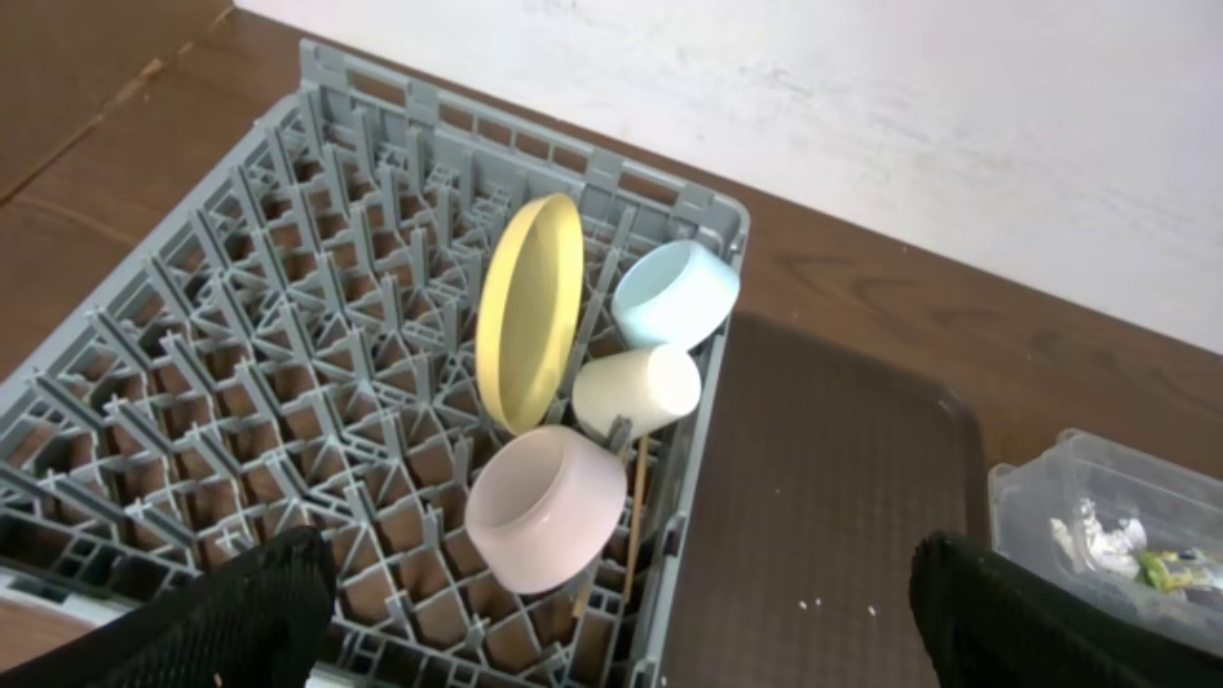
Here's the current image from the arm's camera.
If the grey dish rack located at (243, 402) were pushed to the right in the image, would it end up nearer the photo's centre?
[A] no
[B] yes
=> [B] yes
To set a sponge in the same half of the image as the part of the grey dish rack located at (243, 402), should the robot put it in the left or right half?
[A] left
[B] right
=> [A] left
